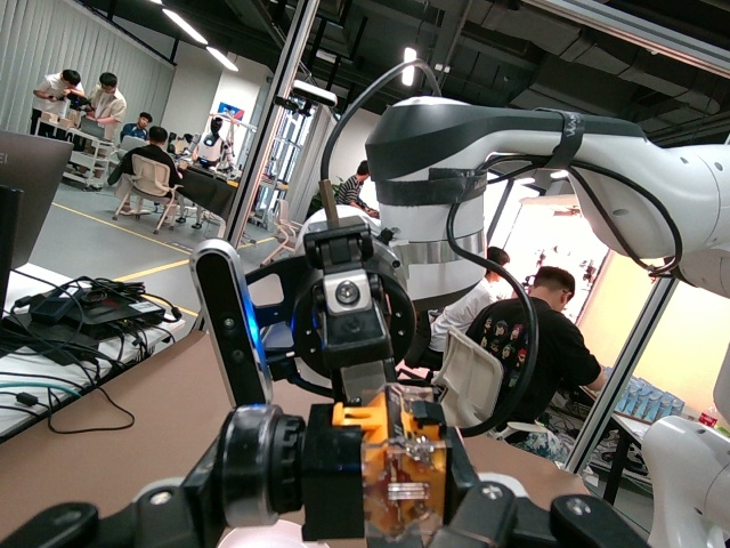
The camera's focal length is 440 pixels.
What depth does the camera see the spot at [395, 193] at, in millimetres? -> 415 millimetres
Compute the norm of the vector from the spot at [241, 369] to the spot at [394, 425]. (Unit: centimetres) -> 17.5 centimetres
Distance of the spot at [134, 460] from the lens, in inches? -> 28.9 inches
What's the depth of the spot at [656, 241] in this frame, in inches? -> 17.4 inches
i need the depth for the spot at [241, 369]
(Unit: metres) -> 0.280 metres
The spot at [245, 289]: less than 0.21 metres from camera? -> No
